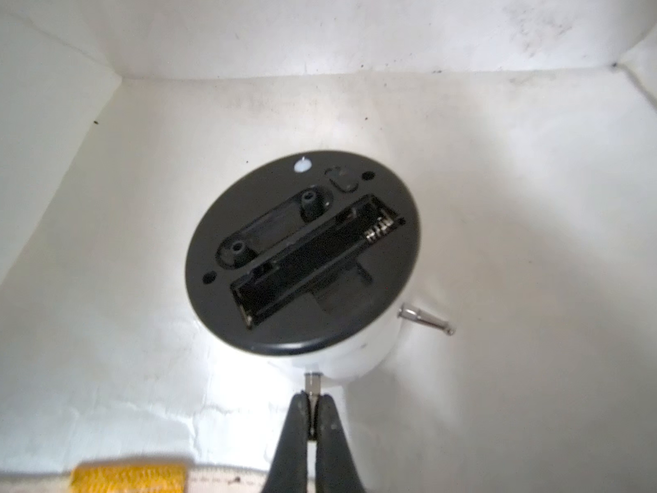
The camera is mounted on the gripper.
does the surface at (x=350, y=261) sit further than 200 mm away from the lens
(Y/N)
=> N
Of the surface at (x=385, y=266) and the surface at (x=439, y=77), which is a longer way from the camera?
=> surface at (x=439, y=77)
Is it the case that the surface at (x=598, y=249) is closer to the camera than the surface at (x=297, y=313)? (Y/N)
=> N
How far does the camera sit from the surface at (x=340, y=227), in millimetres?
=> 98
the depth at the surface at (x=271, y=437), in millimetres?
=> 125
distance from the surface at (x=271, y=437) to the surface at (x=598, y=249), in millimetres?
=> 181
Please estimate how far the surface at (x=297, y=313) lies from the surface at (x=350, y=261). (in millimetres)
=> 24
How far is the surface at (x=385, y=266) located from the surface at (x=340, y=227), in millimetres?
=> 20
